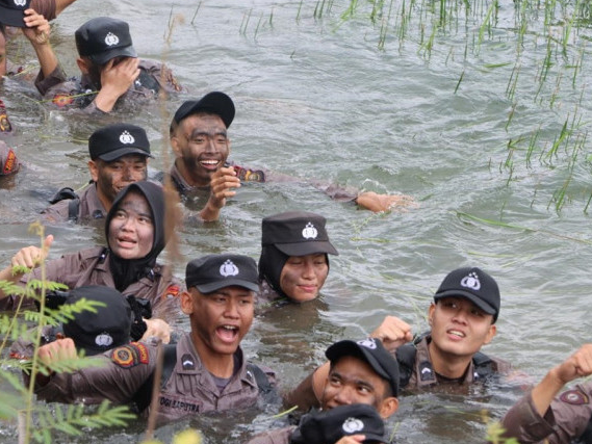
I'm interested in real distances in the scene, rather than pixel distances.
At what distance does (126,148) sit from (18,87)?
5.64m

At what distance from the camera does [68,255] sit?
498 inches

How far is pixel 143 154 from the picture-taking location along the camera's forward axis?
14.8m

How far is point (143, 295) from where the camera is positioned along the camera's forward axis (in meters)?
12.5

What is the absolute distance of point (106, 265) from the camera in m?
12.5

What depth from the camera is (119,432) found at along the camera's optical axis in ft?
34.2

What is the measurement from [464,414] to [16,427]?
282cm

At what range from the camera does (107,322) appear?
413 inches

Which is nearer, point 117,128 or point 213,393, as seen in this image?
point 213,393

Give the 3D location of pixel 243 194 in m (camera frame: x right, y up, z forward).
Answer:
(-0.45, 0.23, 17.10)

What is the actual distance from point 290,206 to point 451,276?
5325 millimetres

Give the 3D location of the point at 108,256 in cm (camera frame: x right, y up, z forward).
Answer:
(-119, -22, 1257)

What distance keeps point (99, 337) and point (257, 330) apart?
2.90 m

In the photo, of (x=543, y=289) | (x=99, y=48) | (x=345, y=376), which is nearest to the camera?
(x=345, y=376)

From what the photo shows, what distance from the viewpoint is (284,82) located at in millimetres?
21594

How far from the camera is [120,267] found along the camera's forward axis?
12493 mm

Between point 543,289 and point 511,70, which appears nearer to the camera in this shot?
point 543,289

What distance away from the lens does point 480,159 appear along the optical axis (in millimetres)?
18268

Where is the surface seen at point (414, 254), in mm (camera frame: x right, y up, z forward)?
(924, -251, 15410)

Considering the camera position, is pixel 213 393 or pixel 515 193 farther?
pixel 515 193

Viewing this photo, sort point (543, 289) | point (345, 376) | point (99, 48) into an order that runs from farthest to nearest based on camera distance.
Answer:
point (99, 48) > point (543, 289) > point (345, 376)

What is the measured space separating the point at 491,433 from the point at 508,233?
10.4m

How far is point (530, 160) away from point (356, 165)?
160 centimetres
